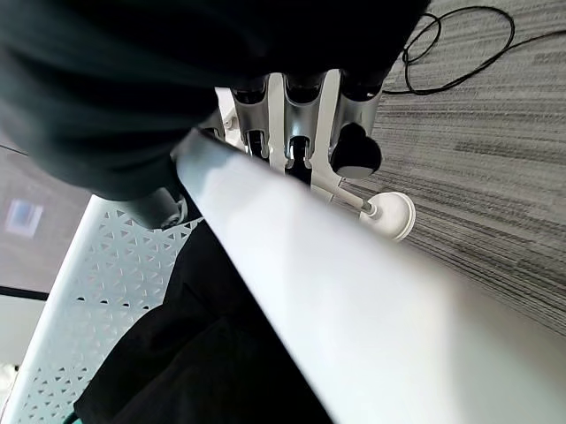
Relative to the camera, point <233, 223> sits at a depth of 6.4 centimeters.
Comparing point <416, 237> with point <412, 354>, the nearer to the camera is point <412, 354>.
The camera's distance to point <444, 223> comes out to 60.7 centimeters.
Relative to the camera, point <105, 152> sits at a depth of 6.3 centimeters.
From where the picture was taken, point <223, 283> is about 13.9 centimeters away.
The distance between the lens and point <552, 359> is 3.7 centimeters.
Point <416, 237> and point <233, 223> are 67.4 centimeters apart.
